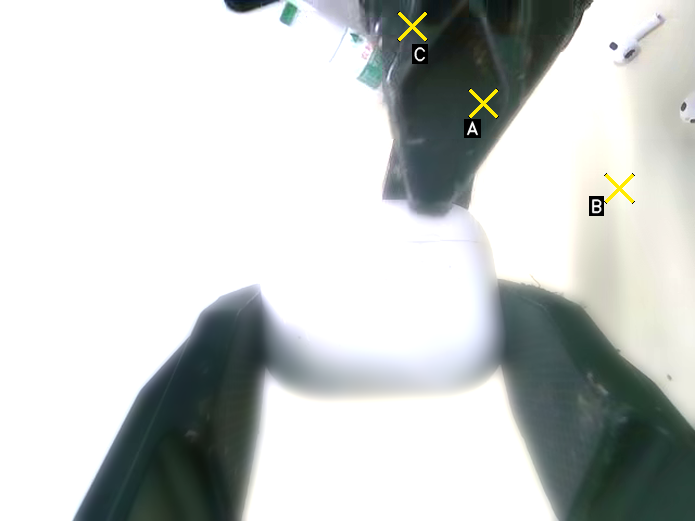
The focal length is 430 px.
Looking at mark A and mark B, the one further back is mark B.
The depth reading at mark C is 2.6 inches.
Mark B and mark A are 8.7 inches apart.
